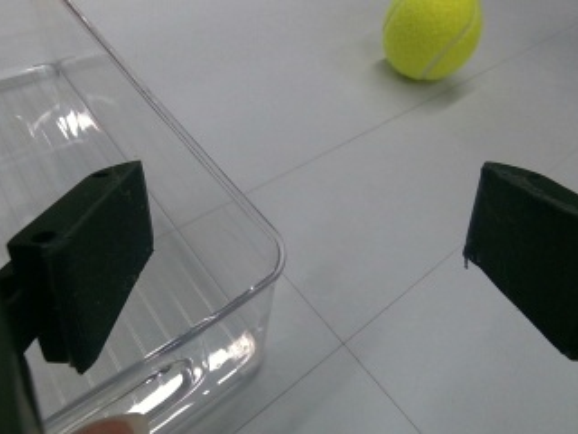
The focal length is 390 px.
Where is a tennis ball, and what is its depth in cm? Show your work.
Pixel: (432, 28)
Edges: (383, 39), (477, 39)
Size in the image = 477 − 383 = 94 px
True size ≈ 6.2 cm
Distance = focal length × true size ÷ size in the image = 390 × 6.2 ÷ 94 = 25.7 cm
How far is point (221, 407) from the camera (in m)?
0.143
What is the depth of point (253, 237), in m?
0.193
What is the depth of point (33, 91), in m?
0.250
